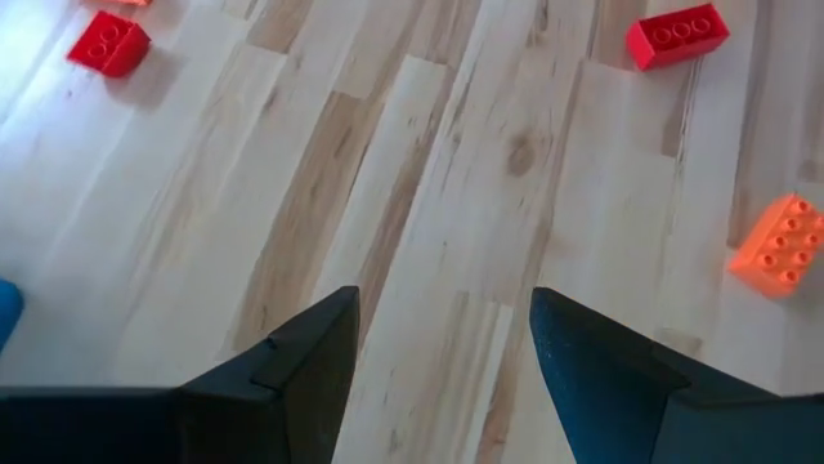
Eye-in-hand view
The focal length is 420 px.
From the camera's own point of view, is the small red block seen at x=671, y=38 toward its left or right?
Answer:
Right.
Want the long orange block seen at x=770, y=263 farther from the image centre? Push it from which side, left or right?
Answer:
Left.
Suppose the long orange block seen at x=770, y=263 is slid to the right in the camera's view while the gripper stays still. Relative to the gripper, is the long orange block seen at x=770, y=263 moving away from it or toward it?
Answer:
Away from it.
